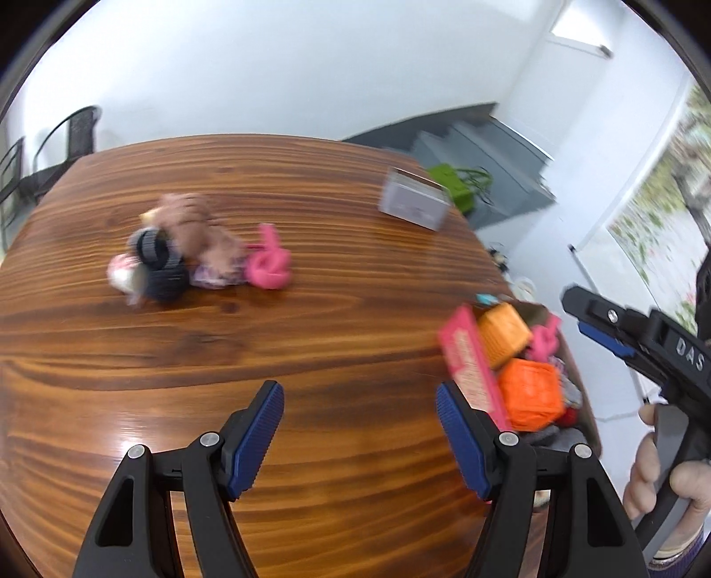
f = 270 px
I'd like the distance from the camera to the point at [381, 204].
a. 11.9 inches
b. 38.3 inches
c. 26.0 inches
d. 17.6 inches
d. 17.6 inches
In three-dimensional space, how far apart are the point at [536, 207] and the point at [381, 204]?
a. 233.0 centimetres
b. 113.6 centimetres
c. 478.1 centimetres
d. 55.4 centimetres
b. 113.6 centimetres
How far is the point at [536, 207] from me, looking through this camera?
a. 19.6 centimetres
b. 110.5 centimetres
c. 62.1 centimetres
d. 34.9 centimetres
b. 110.5 centimetres
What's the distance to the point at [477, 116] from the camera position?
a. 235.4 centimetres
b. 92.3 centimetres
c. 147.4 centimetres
c. 147.4 centimetres
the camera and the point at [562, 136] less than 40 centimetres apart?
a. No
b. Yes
a. No
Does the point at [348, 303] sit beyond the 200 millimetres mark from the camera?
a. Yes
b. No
a. Yes
